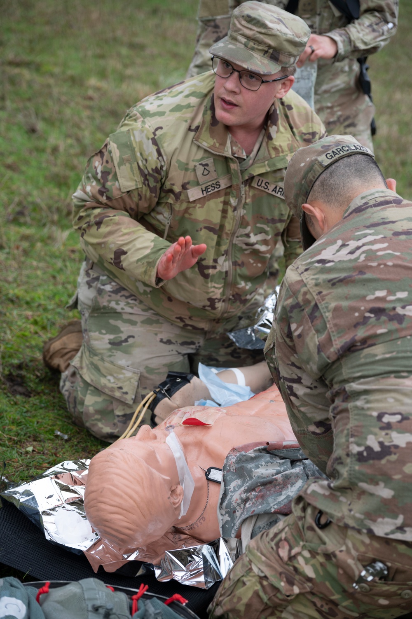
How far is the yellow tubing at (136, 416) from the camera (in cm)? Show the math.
Edge pixels: (153, 391), (124, 438)
Physical size: about 27.2 cm
Size in the image = sqrt((153 - 124)^2 + (438 - 391)^2) = 55 px
Focal length: about 600 px
Distance = focal length * physical size / size in the image = 600 * 27.2 / 55 = 296.7 cm
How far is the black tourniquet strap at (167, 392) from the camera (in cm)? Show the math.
Edge pixels: (192, 373), (151, 426)
Physical size: about 35.5 cm
Size in the image = sqrt((192 - 151)^2 + (426 - 373)^2) = 67 px
Distance = focal length * physical size / size in the image = 600 * 35.5 / 67 = 317.9 cm
